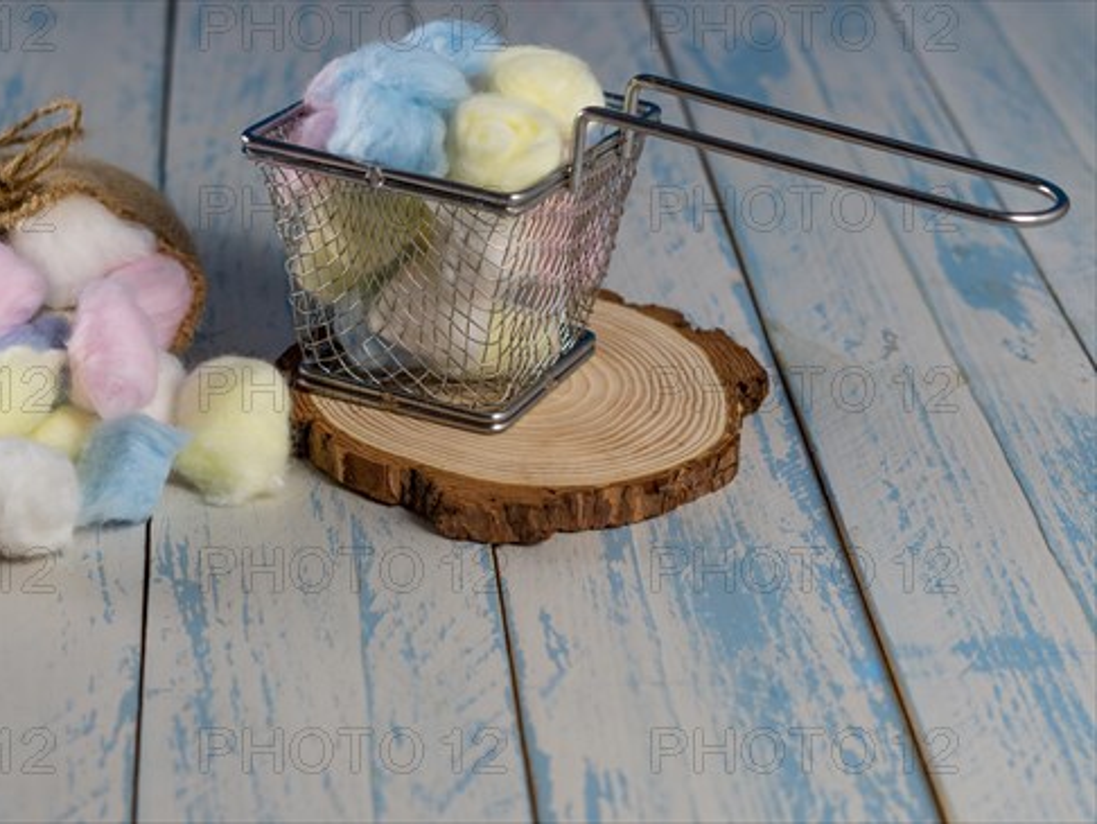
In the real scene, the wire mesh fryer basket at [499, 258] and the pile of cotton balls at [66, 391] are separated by 5 in, point to point.
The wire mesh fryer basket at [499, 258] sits 38 in from the camera.
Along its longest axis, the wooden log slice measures 5 in.
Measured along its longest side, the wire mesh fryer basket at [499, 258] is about 9 in.
